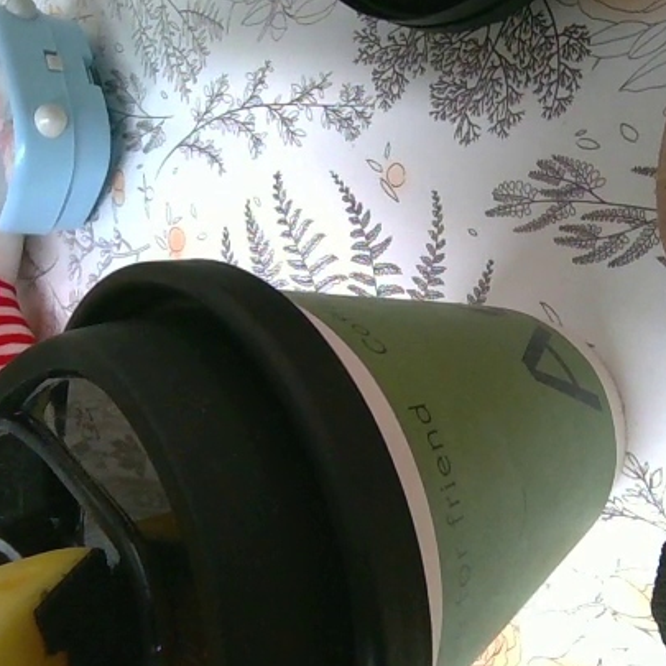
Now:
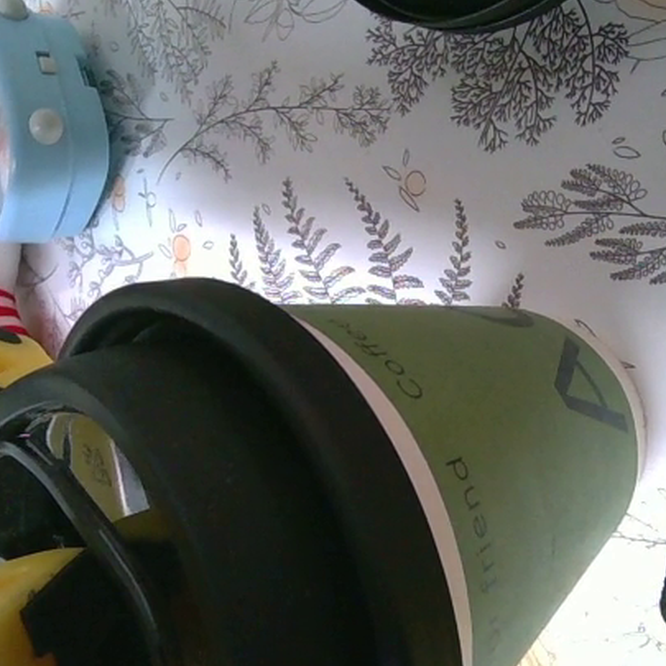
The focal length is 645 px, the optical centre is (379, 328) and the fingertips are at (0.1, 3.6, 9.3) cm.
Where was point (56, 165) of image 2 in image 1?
[59, 159]
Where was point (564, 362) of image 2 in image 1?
[533, 343]
